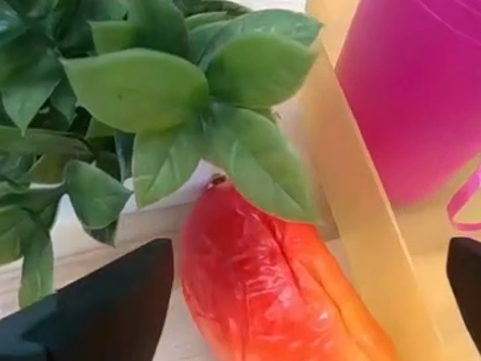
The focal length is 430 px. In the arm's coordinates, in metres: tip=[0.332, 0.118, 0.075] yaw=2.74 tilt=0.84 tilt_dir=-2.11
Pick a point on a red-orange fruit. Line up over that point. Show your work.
Red-orange fruit: pixel (282, 316)
Going straight down, the gripper lands at: (296, 285)
Error right in the picture ≈ -0.005 m
Error up in the picture ≈ -0.010 m
Picture right, in the arm's axes = (cos(yaw), sin(yaw)) = (cos(2.74), sin(2.74)) = (-0.920, 0.391)
Picture up, in the arm's axes = (-sin(yaw), cos(yaw)) = (-0.391, -0.920)
Move = error right × picture right + error up × picture up = -0.005 × (-0.920, 0.391) + (-0.010) × (-0.391, -0.920) = (0.009, 0.007) m
Goal = tip + move = (0.332, 0.118) + (0.009, 0.007) = (0.341, 0.125) m
Distance to move = √(0.009² + 0.007²) = 0.011 m
Lined up before the move (within 0.02 m)? 0.011 < 0.02, so yes
